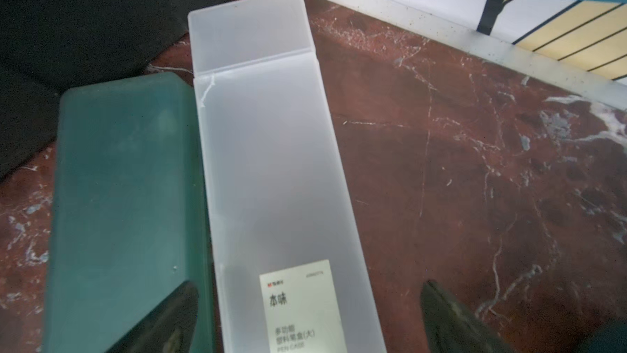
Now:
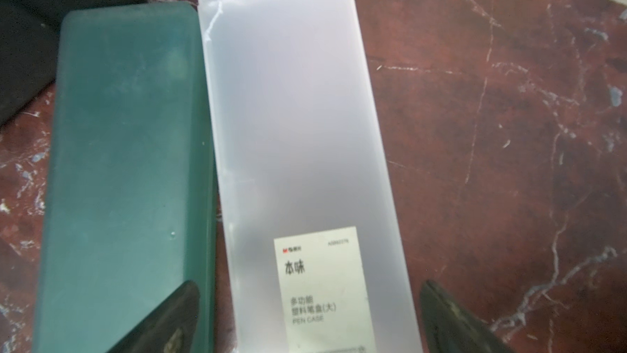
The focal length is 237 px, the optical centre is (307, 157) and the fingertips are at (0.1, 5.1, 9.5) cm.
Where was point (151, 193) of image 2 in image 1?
[149, 236]
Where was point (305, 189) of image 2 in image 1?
[285, 229]
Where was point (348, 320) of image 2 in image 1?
[325, 345]
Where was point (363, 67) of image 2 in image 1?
[330, 126]
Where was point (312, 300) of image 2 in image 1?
[293, 329]
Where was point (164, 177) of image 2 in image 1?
[162, 220]
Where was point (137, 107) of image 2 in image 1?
[134, 162]
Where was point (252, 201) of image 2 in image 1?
[240, 243]
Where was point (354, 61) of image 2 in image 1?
[322, 123]
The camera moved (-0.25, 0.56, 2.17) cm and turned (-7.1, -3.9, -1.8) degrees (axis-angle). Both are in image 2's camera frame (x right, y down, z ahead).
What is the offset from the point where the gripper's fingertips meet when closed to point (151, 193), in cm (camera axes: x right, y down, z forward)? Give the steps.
Match in image 1: (149, 236)
Lens distortion: small
With the camera's turn undone = (149, 236) rotated by (7.1, 3.9, 1.8) degrees = (174, 198)
Parallax in x = 174 − 151 = 23 px
Pixels from centre = 174 − 307 = -133 px
Depth = (focal length × move right − pixels from centre × move ahead) / parallax = (237 × (-0.25) − (-133) × 2.17) / 23 = (-59.25 − (-288.61)) / 23 = 229.36 / 23 = 10.0 cm
Right of the camera = (x − centre x) × depth / focal length = (151 − 307) × 10.0 / 237 = -6.6 cm
Down from the camera = (y − centre y) × depth / focal length = (193 − 157) × 10.0 / 237 = 1.5 cm
From the fingertips = (right, down, depth) − fingertips = (-6.6, 1.5, 10.0) − (0.1, 5.1, 9.5) = (-6.7, -3.6, 0.5) cm
Between the fingers? no
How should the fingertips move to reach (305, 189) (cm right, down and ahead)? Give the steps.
Match in image 1: (285, 229)
Lens distortion: small
With the camera's turn undone = (285, 229) rotated by (7.1, 3.9, 1.8) degrees = (300, 197)
Parallax in y = 197 − 189 = 8 px, too small to triangulate
Depth ≈ 10.0 cm
Right of the camera = (x − centre x) × depth / focal length = (305 − 307) × 10.0 / 237 = -0.1 cm
Down from the camera = (y − centre y) × depth / focal length = (189 − 157) × 10.0 / 237 = 1.4 cm
From the fingertips = (right, down, depth) − fingertips = (-0.1, 1.4, 10.0) − (0.1, 5.1, 9.5) = (-0.2, -3.7, 0.5) cm
Between the fingers? no
